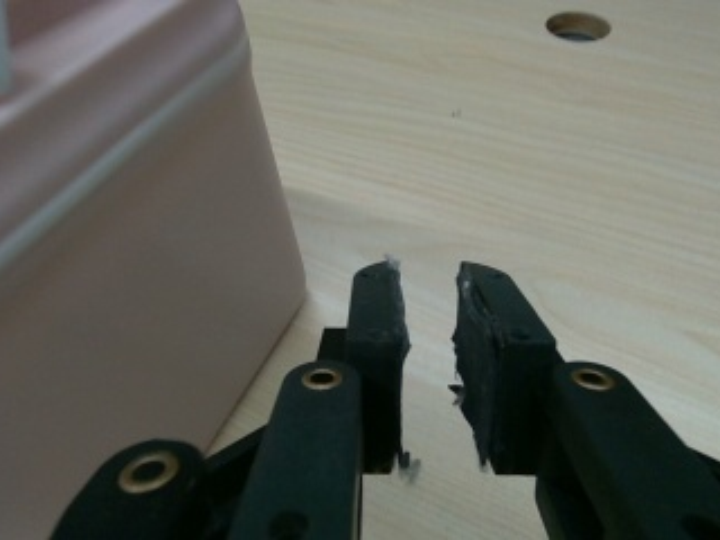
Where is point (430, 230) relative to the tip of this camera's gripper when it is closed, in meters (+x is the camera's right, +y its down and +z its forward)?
(0.023, -0.027, 0.147)

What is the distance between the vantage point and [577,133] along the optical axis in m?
0.296

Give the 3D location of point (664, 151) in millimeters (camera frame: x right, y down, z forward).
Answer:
(181, -70, 280)

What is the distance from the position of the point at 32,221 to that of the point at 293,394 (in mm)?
70

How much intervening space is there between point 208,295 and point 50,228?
6.6 centimetres

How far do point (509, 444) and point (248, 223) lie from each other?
12.3 centimetres

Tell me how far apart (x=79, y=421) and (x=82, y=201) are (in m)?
0.060

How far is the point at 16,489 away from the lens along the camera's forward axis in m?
0.120

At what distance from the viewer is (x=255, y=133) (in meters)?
0.159

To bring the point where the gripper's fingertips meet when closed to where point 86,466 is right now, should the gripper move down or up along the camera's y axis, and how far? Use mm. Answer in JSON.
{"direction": "down", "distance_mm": 48}

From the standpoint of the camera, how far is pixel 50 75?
101 millimetres

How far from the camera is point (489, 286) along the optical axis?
9.2cm

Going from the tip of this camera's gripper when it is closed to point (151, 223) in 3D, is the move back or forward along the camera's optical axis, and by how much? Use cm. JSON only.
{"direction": "forward", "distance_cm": 1.9}

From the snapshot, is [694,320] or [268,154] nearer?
[268,154]

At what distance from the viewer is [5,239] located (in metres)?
0.098

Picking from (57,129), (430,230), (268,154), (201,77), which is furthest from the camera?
(430,230)

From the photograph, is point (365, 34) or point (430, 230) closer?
point (430, 230)

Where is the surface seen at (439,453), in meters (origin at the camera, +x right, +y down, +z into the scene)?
(0.031, 0.072, 0.190)

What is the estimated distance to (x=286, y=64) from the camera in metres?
0.375

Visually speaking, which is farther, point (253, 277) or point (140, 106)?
point (253, 277)

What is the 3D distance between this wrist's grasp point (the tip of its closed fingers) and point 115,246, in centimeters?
7.5

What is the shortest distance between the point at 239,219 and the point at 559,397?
12.5 centimetres

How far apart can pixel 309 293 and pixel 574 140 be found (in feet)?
0.615

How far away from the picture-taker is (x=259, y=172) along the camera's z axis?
0.169 meters

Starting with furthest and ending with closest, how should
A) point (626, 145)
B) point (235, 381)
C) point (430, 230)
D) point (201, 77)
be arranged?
point (626, 145) → point (430, 230) → point (235, 381) → point (201, 77)

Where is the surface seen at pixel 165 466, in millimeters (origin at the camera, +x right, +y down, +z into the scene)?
(-24, 24, 62)

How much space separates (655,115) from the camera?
30.0cm
